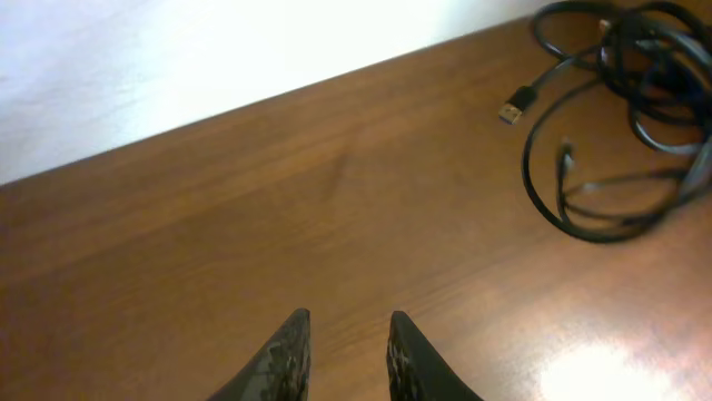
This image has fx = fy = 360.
Depth estimate for the surface at x=203, y=271, please. Answer in m.
Approximately 0.51 meters

Give a pixel on a USB plug, and its distance along the optical axis in m.
x=512, y=111, 0.66 meters

